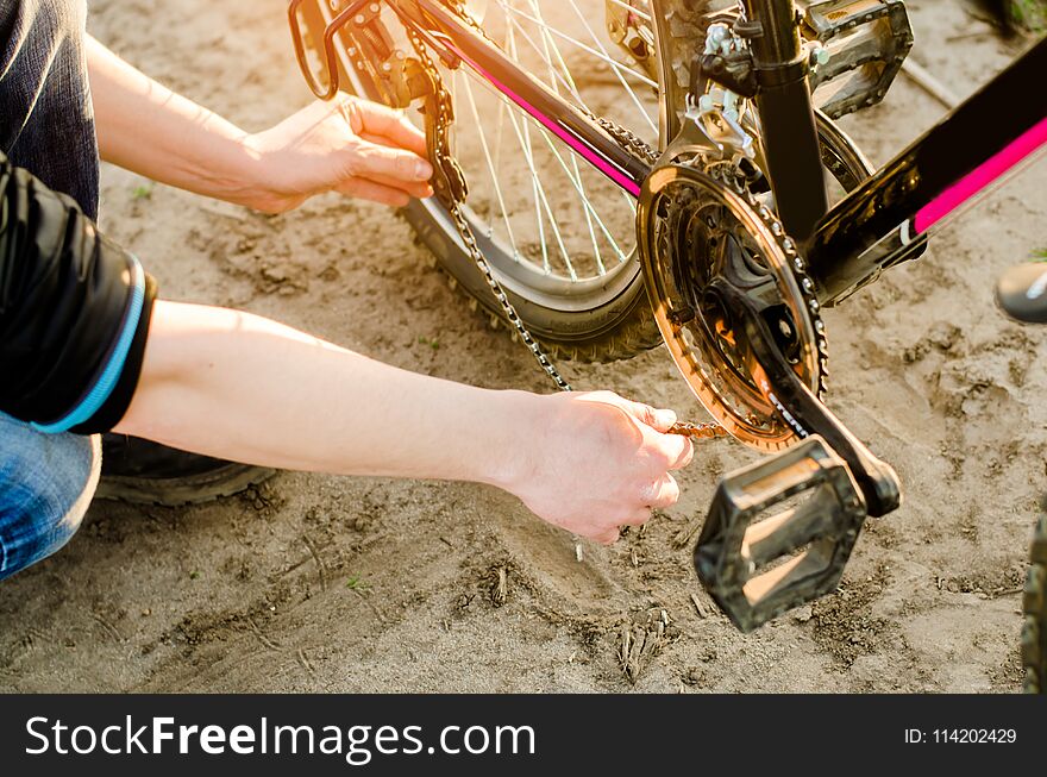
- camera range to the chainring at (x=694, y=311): 99.7 cm
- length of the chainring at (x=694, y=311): 18.0 cm
